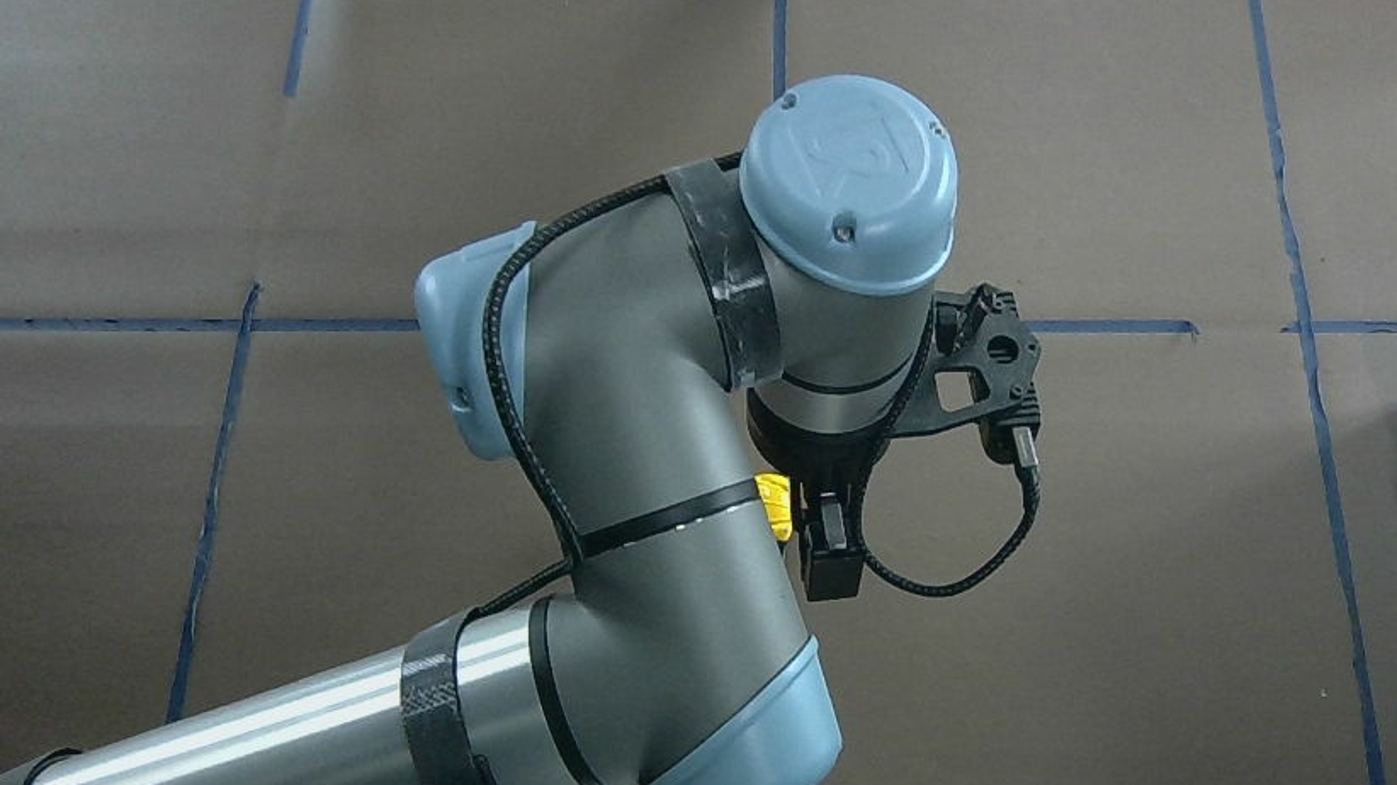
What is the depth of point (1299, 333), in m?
0.897
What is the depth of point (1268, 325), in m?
0.901
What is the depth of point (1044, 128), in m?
0.970
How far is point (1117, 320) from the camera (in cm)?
89.9
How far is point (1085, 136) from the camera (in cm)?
96.6
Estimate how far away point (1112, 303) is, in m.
0.904
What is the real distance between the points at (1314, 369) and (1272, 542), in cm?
14.5
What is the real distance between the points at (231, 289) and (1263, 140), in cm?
82.0
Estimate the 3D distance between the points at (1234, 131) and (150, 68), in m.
0.891
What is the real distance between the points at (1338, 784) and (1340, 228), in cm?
43.0
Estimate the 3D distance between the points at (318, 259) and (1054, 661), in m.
0.627
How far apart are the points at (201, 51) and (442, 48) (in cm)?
19.8
